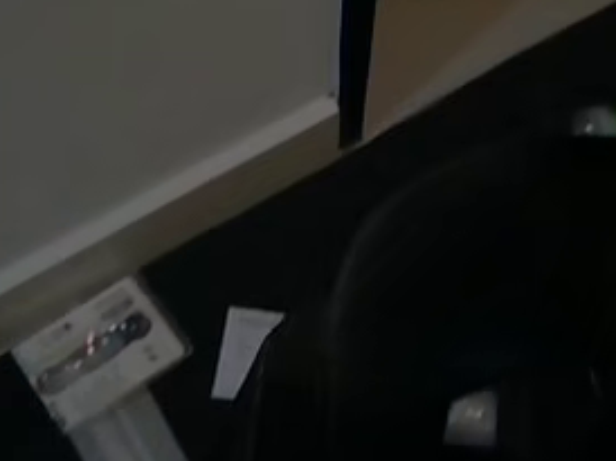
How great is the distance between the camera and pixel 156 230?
756 mm

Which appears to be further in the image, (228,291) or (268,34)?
(228,291)

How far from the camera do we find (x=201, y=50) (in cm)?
61.8

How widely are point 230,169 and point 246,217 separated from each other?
0.074 metres

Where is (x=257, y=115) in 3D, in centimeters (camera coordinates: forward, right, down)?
(72.9, -3.9, -9.1)

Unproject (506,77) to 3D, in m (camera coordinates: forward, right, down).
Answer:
(0.887, 0.196, -0.150)

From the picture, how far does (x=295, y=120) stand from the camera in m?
0.761

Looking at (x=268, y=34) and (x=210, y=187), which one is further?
(x=210, y=187)

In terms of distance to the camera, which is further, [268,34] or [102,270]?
[102,270]

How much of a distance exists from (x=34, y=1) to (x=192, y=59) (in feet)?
0.456

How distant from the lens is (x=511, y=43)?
3.004 ft

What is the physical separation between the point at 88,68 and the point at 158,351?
263 mm

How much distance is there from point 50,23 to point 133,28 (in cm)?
5.8

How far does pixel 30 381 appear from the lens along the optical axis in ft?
2.428

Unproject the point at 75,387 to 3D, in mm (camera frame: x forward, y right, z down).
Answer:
(730, -179, 122)

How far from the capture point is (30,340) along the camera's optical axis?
751mm

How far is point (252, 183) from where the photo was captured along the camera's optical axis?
78.9 centimetres

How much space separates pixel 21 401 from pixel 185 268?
6.47 inches

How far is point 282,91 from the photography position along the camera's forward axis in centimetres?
72.0

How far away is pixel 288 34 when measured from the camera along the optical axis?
2.174ft

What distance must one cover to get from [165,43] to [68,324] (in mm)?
275
